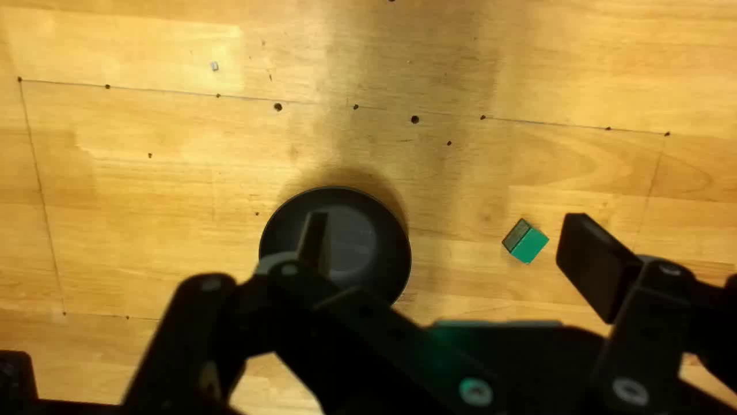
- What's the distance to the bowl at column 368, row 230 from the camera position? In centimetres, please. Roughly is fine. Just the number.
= 52
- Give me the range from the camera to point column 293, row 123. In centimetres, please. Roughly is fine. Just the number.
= 50
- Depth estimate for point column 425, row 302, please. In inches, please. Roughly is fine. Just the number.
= 22
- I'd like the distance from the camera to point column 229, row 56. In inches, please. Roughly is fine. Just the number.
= 19
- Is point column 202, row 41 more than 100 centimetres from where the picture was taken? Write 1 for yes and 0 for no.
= 0
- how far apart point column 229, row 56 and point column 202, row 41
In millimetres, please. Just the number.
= 34
